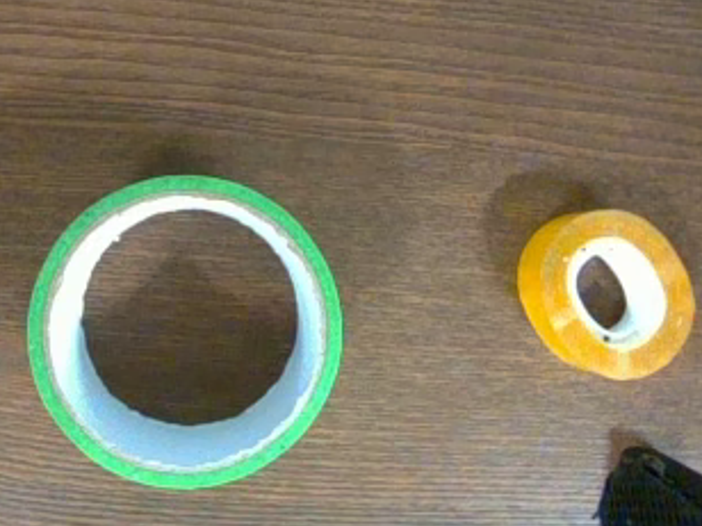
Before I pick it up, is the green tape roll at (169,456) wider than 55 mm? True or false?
True.
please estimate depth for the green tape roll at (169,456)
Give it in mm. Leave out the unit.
216
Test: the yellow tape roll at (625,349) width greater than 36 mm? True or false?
True.
